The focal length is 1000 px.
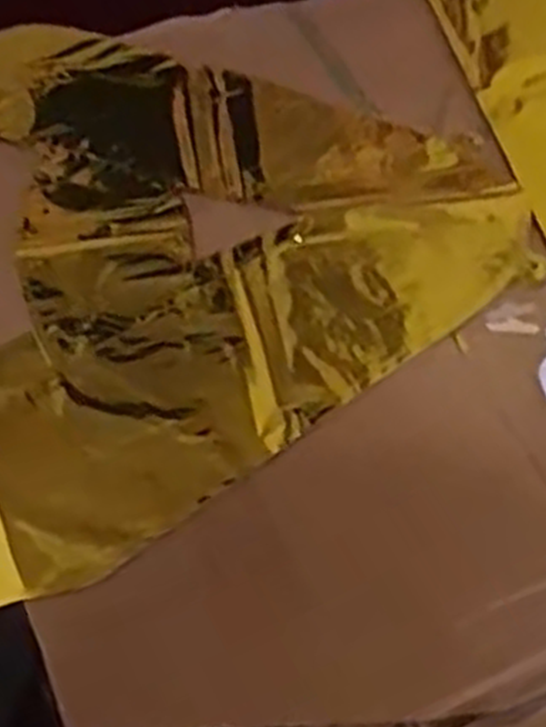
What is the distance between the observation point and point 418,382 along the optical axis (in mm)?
522

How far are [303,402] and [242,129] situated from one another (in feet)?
0.737

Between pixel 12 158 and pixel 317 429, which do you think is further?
pixel 12 158

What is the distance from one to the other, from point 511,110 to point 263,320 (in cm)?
24.1

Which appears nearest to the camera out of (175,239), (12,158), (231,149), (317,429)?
(317,429)

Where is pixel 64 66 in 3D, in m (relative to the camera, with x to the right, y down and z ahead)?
(-0.139, -0.199, 0.668)

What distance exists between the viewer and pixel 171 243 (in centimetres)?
57.2

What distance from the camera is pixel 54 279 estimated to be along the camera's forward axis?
22.08 inches

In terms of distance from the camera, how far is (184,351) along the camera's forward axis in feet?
1.752

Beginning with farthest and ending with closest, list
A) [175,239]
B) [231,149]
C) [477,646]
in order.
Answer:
[231,149] → [175,239] → [477,646]

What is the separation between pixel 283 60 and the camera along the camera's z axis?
0.722 meters

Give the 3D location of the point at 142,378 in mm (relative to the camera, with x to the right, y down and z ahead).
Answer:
(-68, 8, 525)

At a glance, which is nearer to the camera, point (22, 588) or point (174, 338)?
point (22, 588)

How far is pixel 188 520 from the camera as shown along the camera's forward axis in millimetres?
482

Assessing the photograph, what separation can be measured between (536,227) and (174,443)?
24.6 cm

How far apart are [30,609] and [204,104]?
0.351 metres

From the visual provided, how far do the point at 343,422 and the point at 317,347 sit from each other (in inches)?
1.83

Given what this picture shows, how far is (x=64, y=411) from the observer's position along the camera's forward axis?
0.523 meters

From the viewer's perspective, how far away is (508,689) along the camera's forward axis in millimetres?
442

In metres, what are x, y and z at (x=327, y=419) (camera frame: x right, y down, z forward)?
(0.028, 0.029, 0.513)

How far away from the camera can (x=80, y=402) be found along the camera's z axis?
52.3cm

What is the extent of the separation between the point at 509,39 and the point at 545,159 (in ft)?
0.417

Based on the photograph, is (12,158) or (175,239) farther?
(12,158)
